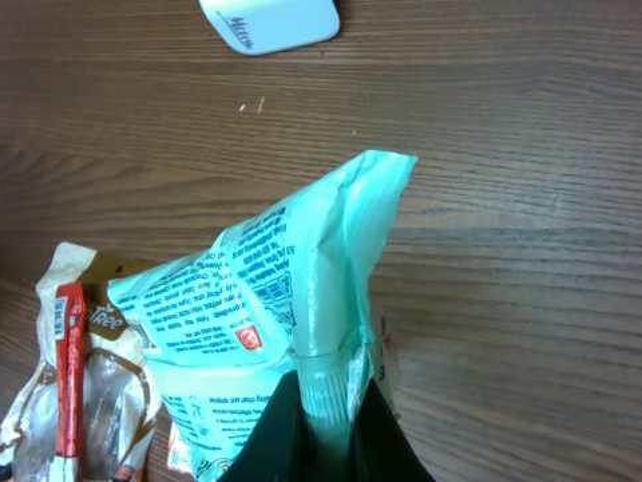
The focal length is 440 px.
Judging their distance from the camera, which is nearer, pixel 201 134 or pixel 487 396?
pixel 487 396

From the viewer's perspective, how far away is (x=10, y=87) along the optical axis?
43.9 cm

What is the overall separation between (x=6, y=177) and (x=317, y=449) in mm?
475

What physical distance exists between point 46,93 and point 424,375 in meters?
0.42

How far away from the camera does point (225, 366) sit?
106mm

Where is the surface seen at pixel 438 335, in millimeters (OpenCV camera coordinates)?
(75, 60, 273)

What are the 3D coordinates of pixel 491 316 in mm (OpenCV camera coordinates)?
(105, 46, 263)

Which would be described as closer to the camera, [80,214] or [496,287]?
[496,287]

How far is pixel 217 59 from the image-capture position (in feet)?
1.16

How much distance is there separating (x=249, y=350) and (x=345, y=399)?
0.03m

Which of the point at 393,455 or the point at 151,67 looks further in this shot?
the point at 151,67

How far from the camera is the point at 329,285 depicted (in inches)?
3.07

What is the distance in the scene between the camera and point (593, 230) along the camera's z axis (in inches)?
9.74

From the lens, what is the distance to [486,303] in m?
0.27

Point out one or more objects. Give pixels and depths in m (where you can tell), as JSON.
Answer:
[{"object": "packet", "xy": [266, 295]}, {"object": "scanner", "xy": [270, 23], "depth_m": 0.299}]

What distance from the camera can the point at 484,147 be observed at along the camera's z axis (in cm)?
27.3

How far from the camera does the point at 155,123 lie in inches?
14.54

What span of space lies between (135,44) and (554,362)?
0.41 meters
